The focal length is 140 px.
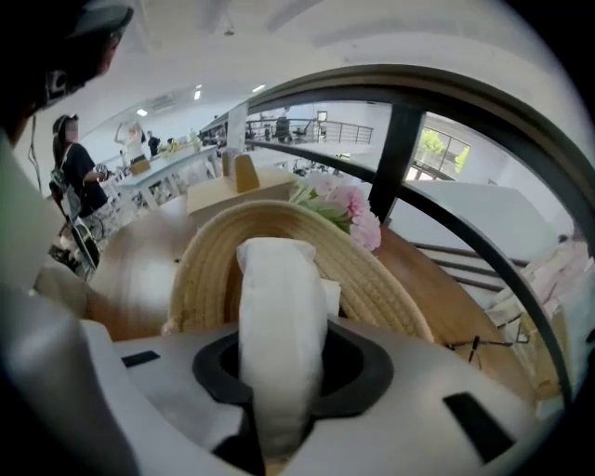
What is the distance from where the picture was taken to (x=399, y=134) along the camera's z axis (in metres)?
0.185
